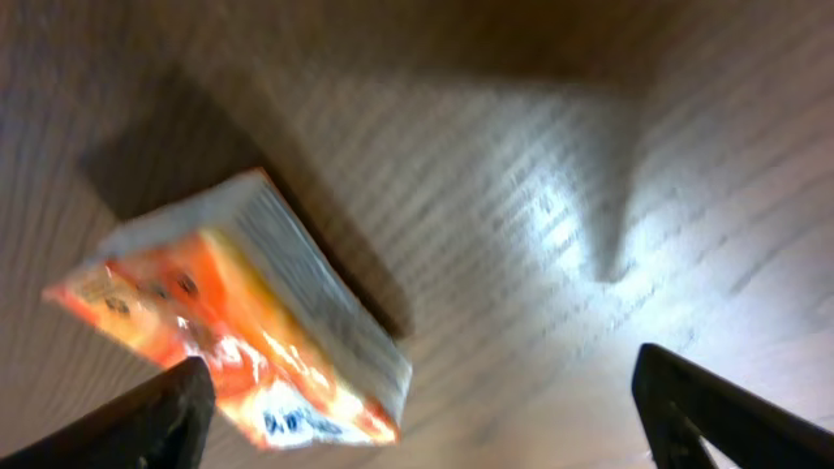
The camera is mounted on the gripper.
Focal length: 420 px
Please say distance from gripper finger tip until the orange snack packet. I need it in centimeters.
Answer: 4.8
